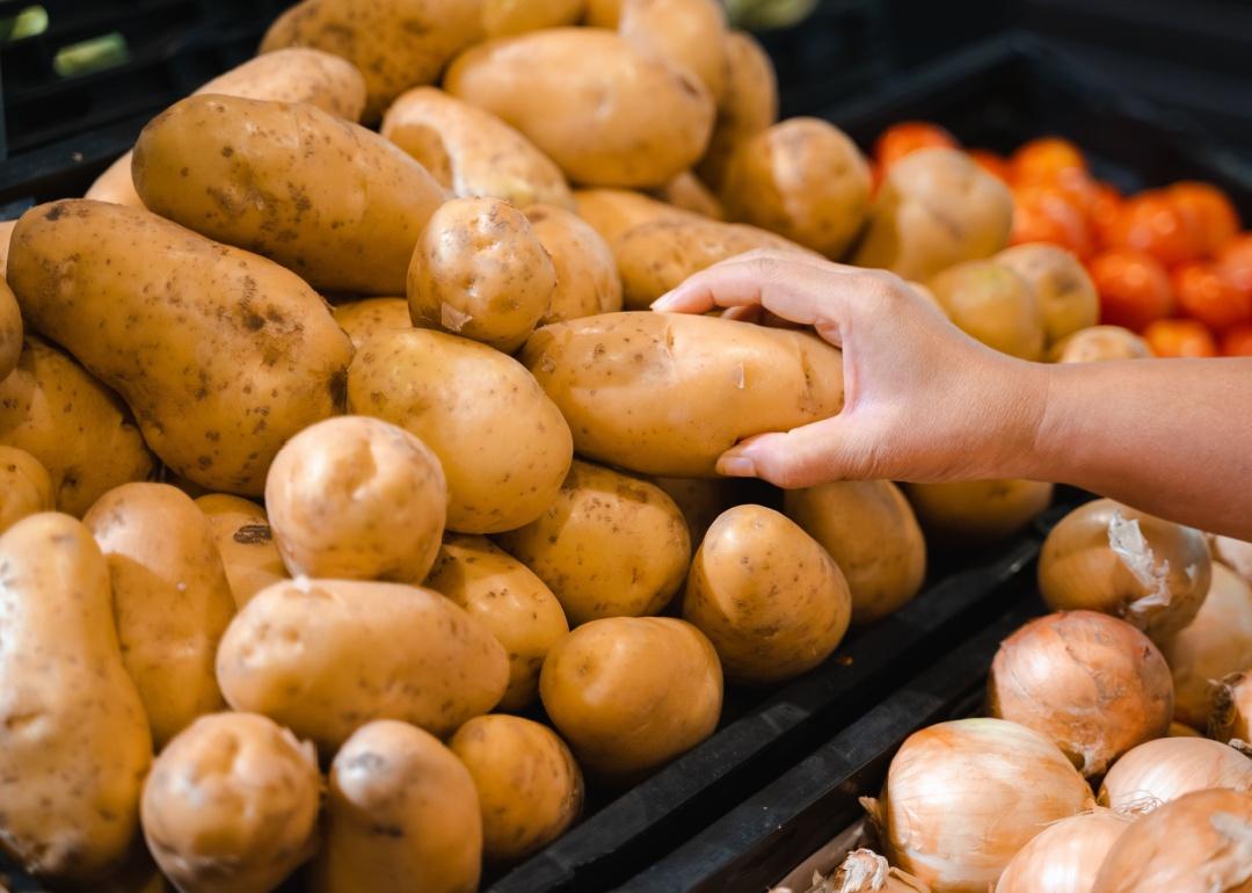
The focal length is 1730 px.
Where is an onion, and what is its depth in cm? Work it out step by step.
Position in the image: (1083, 685)
Opposite edges: (995, 660), (1172, 711)
Apparent span = sqrt((1172 - 995)^2 + (711 - 660)^2) = 184 px
Real span: about 7.3 cm
Distance = focal length * real span / apparent span = 1730 * 7.3 / 184 = 68.6 cm
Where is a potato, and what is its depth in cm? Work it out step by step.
Position in the image: (182, 335)
Opposite edges: (19, 223), (314, 421)
Apparent span = sqrt((314 - 19)^2 + (421 - 223)^2) = 355 px
Real span: about 13.0 cm
Distance = focal length * real span / apparent span = 1730 * 13.0 / 355 = 63.4 cm
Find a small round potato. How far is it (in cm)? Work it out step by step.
Position in the image: (606, 546)
Opposite edges: (503, 534), (689, 557)
Apparent span = sqrt((689 - 503)^2 + (557 - 534)^2) = 187 px
Real span: about 7.3 cm
Distance = focal length * real span / apparent span = 1730 * 7.3 / 187 = 67.5 cm
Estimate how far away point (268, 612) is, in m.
0.555
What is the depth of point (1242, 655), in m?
0.750
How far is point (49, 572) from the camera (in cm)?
55.6
